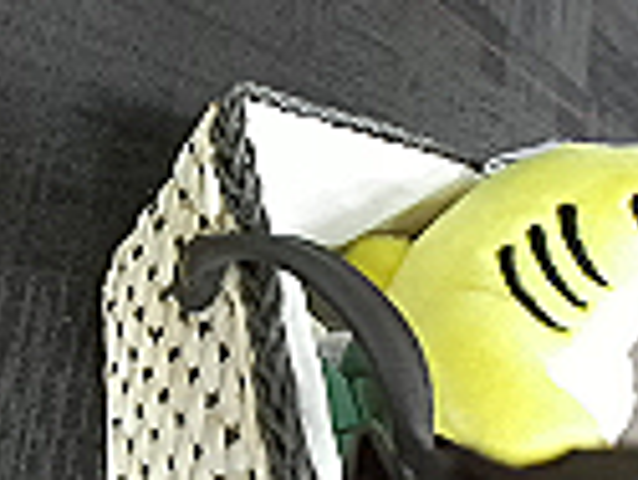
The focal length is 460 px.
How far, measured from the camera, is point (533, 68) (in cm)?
80.1

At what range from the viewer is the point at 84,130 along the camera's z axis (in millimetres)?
350

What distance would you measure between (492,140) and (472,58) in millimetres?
125

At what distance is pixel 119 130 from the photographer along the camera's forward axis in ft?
1.20

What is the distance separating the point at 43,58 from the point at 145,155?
0.10 m

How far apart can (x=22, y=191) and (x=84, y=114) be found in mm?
75

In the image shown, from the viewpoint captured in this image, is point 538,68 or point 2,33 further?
point 538,68

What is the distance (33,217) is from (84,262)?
0.05 metres

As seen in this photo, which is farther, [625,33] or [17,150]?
[625,33]

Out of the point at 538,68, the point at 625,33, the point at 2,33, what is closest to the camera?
the point at 2,33

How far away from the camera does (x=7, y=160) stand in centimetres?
31.6

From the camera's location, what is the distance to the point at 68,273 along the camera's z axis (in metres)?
0.34

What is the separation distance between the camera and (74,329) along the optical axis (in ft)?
1.10

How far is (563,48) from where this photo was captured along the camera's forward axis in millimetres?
874

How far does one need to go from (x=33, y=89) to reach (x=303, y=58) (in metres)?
0.26

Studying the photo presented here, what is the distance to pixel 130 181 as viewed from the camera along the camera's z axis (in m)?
0.37

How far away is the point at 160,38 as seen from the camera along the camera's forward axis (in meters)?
0.39

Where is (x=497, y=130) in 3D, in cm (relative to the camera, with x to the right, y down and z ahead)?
(27.7, -17.0, 72.5)

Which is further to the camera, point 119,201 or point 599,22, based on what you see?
point 599,22

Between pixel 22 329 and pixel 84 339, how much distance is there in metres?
0.04

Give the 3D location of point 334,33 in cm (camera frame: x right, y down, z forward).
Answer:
(1.7, -23.2, 52.0)

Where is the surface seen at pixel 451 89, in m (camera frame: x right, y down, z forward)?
(0.187, -0.213, 0.659)

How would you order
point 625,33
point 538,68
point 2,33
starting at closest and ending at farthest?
1. point 2,33
2. point 538,68
3. point 625,33
